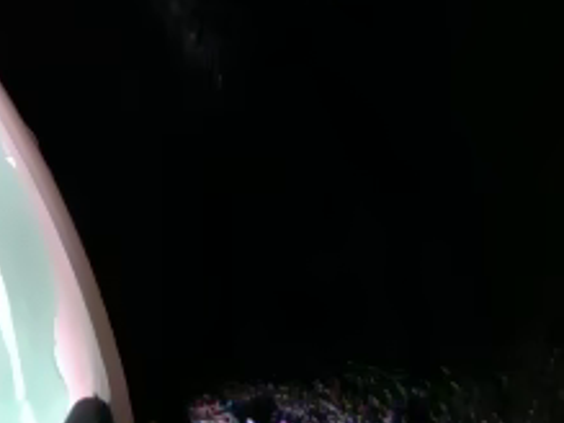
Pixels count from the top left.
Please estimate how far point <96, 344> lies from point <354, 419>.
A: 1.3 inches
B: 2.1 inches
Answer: A
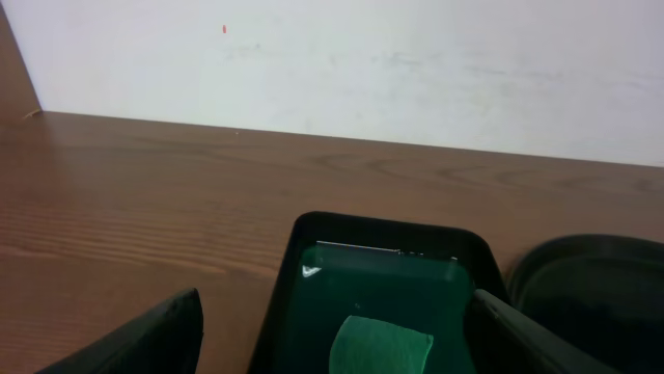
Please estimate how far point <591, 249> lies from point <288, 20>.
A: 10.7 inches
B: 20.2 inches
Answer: B
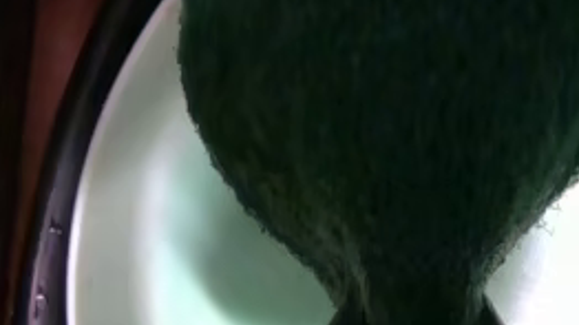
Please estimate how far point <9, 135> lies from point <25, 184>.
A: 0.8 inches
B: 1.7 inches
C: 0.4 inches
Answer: C
